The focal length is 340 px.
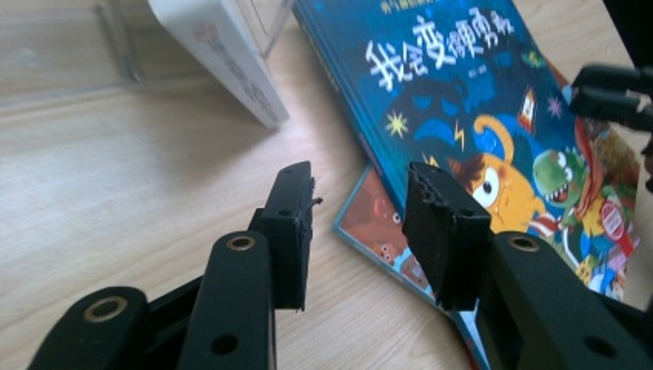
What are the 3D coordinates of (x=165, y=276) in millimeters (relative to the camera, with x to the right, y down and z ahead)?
(-82, 47, 170)

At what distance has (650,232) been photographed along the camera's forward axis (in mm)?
366

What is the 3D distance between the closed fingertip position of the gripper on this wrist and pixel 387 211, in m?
0.10

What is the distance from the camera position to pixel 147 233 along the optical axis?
0.17 m

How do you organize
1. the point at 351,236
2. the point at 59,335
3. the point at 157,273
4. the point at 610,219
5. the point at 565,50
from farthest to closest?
the point at 565,50 > the point at 610,219 > the point at 351,236 > the point at 157,273 > the point at 59,335

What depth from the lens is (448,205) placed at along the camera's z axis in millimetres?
81

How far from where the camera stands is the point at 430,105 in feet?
0.76

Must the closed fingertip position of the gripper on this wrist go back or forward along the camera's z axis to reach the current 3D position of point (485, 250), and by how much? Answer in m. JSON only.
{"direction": "back", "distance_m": 0.034}

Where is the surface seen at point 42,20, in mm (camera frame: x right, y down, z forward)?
(-148, -86, 173)

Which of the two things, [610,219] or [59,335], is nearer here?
[59,335]

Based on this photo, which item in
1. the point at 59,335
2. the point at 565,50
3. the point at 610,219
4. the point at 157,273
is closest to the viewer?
the point at 59,335

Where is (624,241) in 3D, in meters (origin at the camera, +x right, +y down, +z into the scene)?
(0.263, 0.050, 0.293)

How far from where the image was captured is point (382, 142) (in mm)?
208

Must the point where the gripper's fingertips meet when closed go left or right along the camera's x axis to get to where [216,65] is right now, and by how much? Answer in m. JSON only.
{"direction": "left", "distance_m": 0.045}

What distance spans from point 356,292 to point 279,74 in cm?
15.0

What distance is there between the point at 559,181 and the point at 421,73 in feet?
0.49

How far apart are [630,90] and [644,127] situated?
0.04 metres

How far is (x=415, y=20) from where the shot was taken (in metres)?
0.24

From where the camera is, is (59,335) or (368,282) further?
(368,282)

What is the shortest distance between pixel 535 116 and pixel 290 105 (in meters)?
0.21

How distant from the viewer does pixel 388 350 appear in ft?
0.69

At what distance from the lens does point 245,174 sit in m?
0.20

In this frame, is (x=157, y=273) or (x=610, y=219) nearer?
(x=157, y=273)

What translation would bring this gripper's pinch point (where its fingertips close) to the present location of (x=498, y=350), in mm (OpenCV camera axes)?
(24, 31, -46)

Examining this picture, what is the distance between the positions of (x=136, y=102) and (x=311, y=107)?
105 mm

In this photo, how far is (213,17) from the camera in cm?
8.6

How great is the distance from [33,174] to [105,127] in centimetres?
3.8
